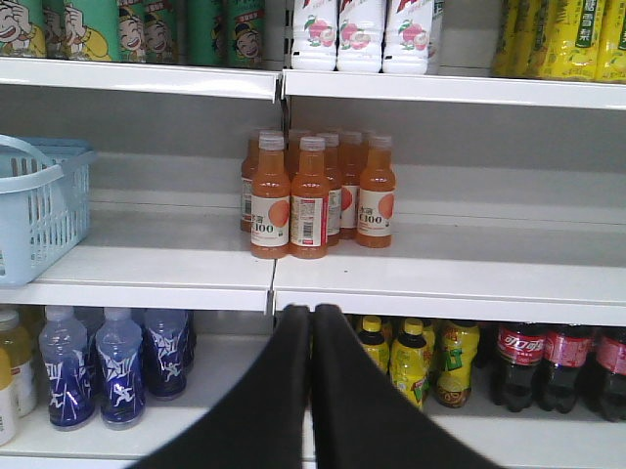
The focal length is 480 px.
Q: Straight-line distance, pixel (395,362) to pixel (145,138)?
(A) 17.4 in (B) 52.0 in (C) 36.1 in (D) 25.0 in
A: (D)
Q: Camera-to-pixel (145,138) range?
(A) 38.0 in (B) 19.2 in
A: (A)
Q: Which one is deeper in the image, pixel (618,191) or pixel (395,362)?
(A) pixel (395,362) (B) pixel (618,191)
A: (B)
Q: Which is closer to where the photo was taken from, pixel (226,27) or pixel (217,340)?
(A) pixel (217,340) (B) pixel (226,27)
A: (B)
